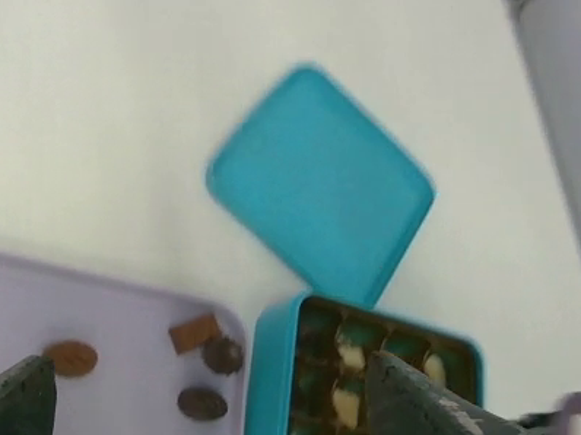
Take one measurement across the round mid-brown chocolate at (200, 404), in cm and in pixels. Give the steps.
True size ≈ 3.6 cm
Edges: (177, 404), (226, 404)
Size in pixels = 226 − 177 = 49 px
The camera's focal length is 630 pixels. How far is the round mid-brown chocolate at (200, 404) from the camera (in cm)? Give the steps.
Depth = focal length × true size / size in pixels = 630 × 3.6 / 49 = 46.3 cm
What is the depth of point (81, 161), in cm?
47.3
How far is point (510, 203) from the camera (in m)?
0.674
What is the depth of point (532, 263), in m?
0.661
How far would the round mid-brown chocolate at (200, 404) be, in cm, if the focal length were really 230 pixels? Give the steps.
Depth = focal length × true size / size in pixels = 230 × 3.6 / 49 = 16.9 cm
